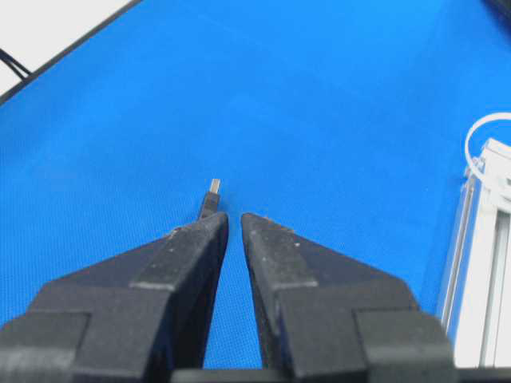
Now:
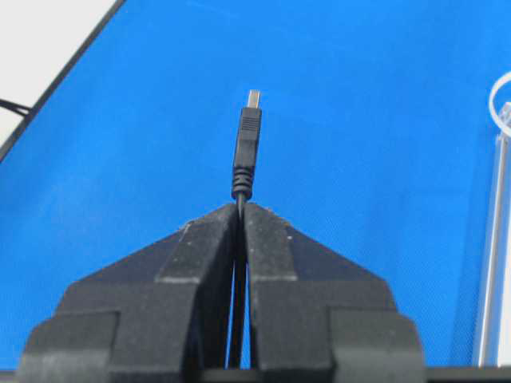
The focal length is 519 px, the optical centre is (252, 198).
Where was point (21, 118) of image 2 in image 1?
[19, 80]
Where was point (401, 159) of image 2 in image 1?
[375, 186]
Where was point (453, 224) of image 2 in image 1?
[417, 250]
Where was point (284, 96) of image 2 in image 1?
[276, 112]
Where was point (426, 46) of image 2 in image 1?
[408, 98]
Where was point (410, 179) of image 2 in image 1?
[382, 204]
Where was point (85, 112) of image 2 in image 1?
[85, 86]
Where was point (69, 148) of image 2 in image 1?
[62, 115]
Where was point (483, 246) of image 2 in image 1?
[442, 273]
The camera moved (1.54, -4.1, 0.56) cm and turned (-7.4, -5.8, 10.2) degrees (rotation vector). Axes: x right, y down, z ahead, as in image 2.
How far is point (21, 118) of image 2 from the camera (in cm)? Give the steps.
In image 1: (19, 80)
Lens distortion: small
Without the rotation = (19, 80) rotated by (7.4, 5.8, -10.2) degrees = (50, 53)
Parallax in y = 53 - 118 = -65 px
Pixels from centre = 53 - 198 = -145 px
Depth = (focal length * move down - pixels from centre * move ahead) / parallax = (519 * (-4.1) - (-145) * 0.56) / (-65) = (-2127.9 - (-81.2)) / (-65) = -2046.7 / (-65) = 31.5 cm
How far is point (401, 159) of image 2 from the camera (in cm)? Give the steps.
In image 1: (375, 186)
Lens distortion: small
Without the rotation = (375, 186) rotated by (7.4, 5.8, -10.2) degrees = (424, 90)
Parallax in y = 90 - 159 = -69 px
Pixels from centre = 90 - 198 = -108 px
Depth = (focal length * move down - pixels from centre * move ahead) / parallax = (519 * (-4.1) - (-108) * 0.56) / (-69) = (-2127.9 - (-60.48)) / (-69) = -2067.42 / (-69) = 30.0 cm
